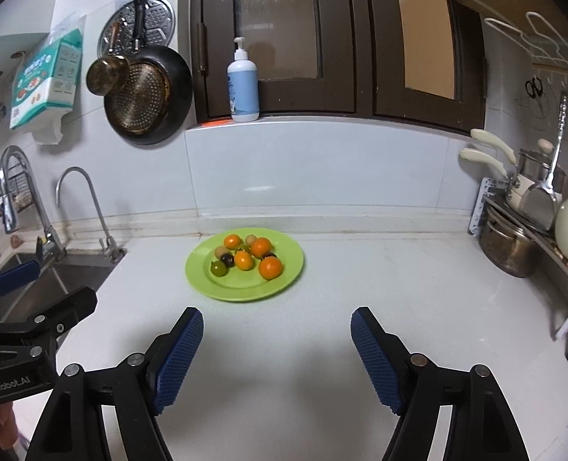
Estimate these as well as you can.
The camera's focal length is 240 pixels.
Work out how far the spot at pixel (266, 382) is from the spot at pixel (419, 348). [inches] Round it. 8
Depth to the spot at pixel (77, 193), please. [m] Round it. 0.52
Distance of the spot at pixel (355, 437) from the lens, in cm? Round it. 18
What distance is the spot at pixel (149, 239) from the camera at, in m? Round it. 0.55
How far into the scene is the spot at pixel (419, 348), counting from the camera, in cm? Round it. 28
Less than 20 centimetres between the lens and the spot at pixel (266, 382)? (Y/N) N
